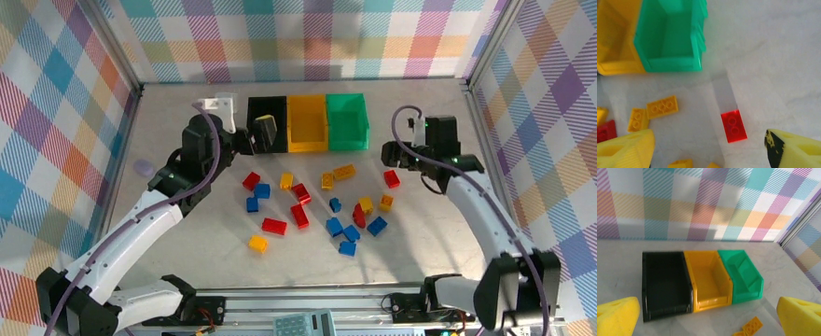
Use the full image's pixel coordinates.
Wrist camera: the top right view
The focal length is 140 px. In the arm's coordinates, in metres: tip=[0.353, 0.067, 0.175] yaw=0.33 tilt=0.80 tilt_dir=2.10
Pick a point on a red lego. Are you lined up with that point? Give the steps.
Red lego: at (733, 126)
Where the gripper would land, going straight down: (727, 132)
Error right in the picture ≈ 0.011 m
Error up in the picture ≈ 0.009 m
Picture right, in the arm's axes = (cos(yaw), sin(yaw)) = (cos(0.33), sin(0.33)) = (0.946, 0.324)
Picture up, in the arm's axes = (-sin(yaw), cos(yaw)) = (-0.324, 0.946)
Move = error right × picture right + error up × picture up = 0.011 × (0.946, 0.324) + 0.009 × (-0.324, 0.946) = (0.007, 0.012) m
New position = tip + move = (0.353, 0.067) + (0.007, 0.012) = (0.360, 0.079) m
Length of the move = √(0.007² + 0.012²) = 0.014 m
Lined up (within 0.02 m)? 0.014 < 0.02, so yes
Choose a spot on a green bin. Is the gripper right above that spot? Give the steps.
Green bin: at (670, 64)
Where the gripper would land, going straight down: (727, 132)
Error right in the picture ≈ -0.101 m
Error up in the picture ≈ 0.124 m
Picture right, in the arm's axes = (cos(yaw), sin(yaw)) = (cos(0.33), sin(0.33)) = (0.946, 0.324)
Picture up, in the arm's axes = (-sin(yaw), cos(yaw)) = (-0.324, 0.946)
Move = error right × picture right + error up × picture up = -0.101 × (0.946, 0.324) + 0.124 × (-0.324, 0.946) = (-0.136, 0.085) m
New position = tip + move = (0.353, 0.067) + (-0.136, 0.085) = (0.217, 0.152) m
Length of the move = √((-0.136)² + 0.085²) = 0.160 m
Lined up (within 0.02 m)? 0.160 ≥ 0.02, so no
